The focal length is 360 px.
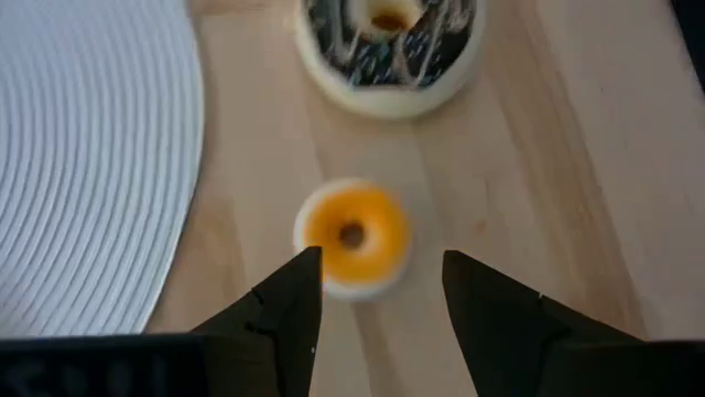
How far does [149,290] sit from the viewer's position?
157 millimetres

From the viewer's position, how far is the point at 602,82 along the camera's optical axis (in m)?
0.173

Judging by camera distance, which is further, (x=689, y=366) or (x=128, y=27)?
(x=128, y=27)

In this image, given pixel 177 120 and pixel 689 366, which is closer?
pixel 689 366

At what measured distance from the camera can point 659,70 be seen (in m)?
0.174

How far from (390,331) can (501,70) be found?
0.135 meters

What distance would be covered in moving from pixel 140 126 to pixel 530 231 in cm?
18.9

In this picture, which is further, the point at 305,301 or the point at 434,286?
the point at 434,286

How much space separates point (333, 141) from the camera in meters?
0.168

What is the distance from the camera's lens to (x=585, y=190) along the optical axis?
166 mm

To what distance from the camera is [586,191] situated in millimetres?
166

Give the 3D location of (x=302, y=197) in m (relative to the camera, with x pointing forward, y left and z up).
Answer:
(0.164, 0.024, 0.002)

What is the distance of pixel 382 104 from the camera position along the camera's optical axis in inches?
5.92

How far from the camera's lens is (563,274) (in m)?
0.161

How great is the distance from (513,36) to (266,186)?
0.467 ft

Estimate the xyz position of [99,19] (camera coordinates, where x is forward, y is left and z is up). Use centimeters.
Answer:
(17.5, 12.7, 9.1)

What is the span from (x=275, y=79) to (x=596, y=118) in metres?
0.156
